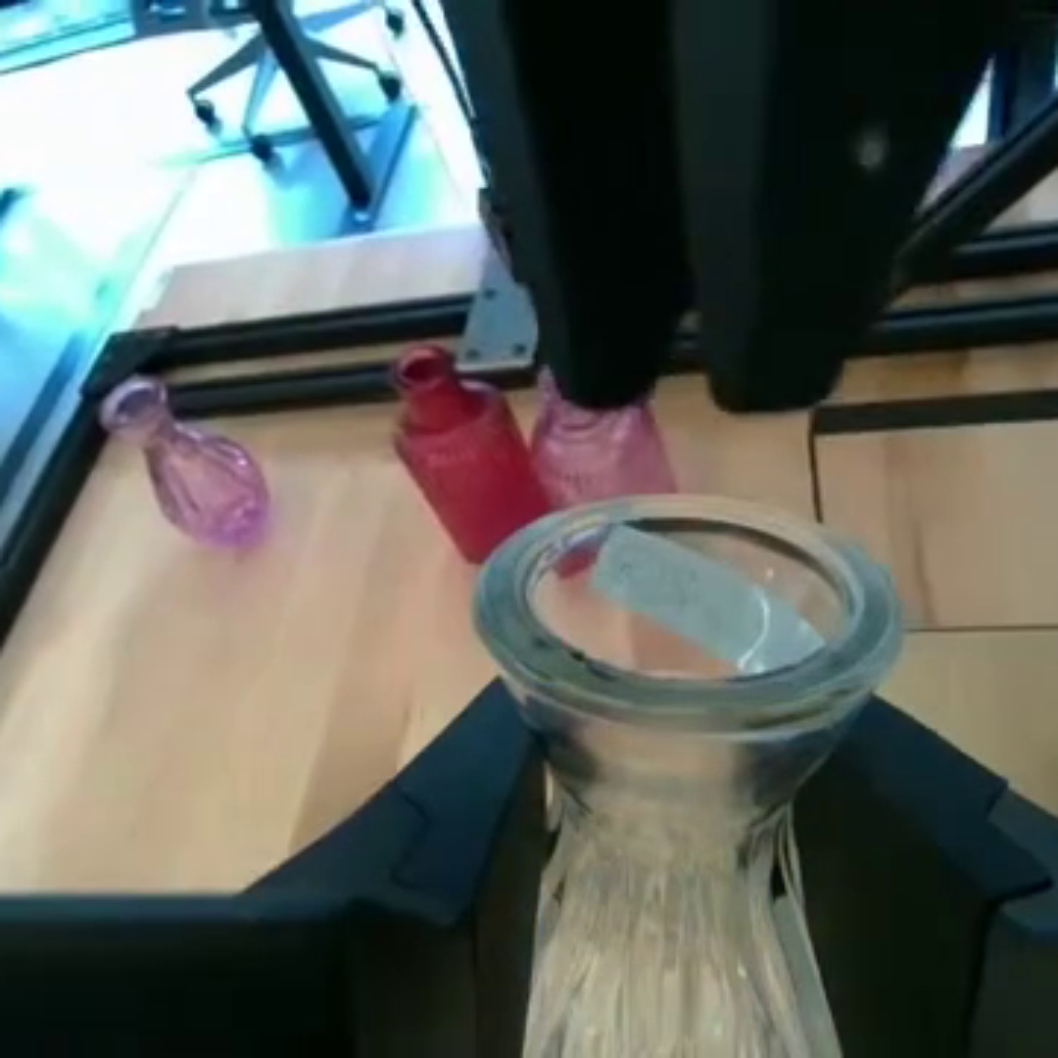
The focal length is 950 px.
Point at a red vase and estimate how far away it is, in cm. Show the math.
Pixel: (459, 439)
Edges: (412, 477), (511, 414)
Apparent size = sqrt((511 - 412)^2 + (477 - 414)^2) = 117 px
Actual size: about 5.8 cm
Distance = focal length * actual size / apparent size = 950 * 5.8 / 117 = 47.1 cm
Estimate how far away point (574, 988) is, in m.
0.090
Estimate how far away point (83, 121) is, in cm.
294.8
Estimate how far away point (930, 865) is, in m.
0.066
